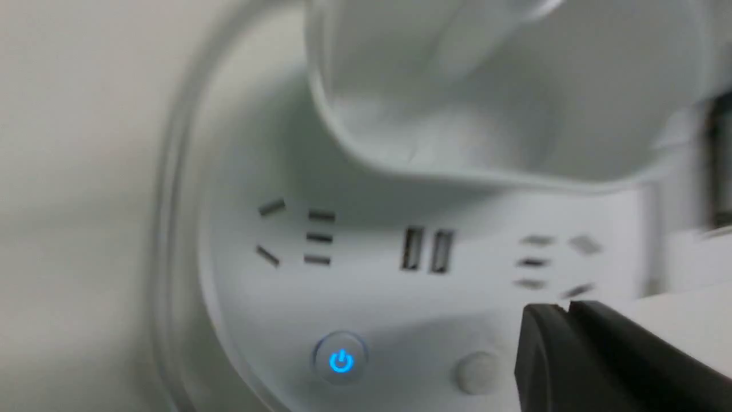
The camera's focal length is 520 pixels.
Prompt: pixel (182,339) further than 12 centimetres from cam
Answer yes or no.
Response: Yes

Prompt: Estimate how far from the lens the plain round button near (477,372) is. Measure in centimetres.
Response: 16.5

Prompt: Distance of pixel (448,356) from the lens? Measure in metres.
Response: 0.164

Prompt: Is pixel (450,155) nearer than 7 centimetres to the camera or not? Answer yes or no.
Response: No

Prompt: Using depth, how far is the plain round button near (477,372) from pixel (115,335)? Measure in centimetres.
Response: 12.6

